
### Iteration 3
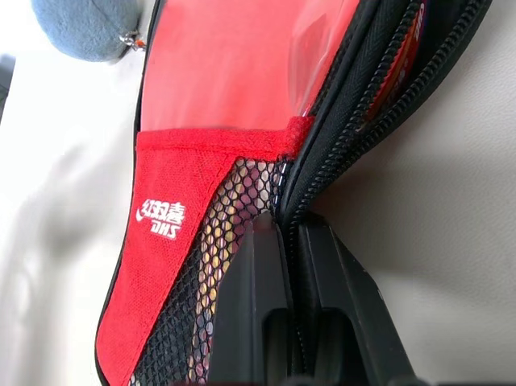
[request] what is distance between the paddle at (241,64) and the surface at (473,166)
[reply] About 0.092 m.
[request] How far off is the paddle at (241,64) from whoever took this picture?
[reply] About 0.132 m.
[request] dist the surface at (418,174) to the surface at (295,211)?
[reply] About 0.045 m.
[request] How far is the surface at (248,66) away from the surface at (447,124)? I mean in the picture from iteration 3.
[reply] About 0.076 m.

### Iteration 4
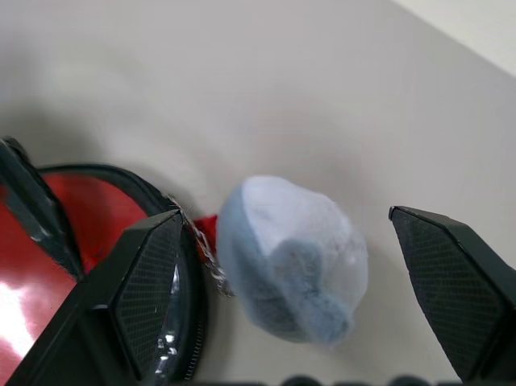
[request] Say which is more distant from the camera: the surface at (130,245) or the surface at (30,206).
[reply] The surface at (30,206).
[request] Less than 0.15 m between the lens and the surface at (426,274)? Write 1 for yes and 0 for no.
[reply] 1
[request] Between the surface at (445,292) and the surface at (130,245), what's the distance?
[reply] About 0.077 m.
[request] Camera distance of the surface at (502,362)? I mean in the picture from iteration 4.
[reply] About 0.062 m.
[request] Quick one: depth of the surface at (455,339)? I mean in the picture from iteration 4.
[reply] About 0.074 m.
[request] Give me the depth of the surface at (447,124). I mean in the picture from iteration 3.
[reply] About 0.095 m.
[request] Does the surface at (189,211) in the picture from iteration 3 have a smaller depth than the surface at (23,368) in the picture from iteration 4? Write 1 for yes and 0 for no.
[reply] 0
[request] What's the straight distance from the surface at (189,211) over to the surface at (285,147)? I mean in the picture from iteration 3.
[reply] About 0.052 m.
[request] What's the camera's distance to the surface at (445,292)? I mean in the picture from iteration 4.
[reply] About 0.077 m.
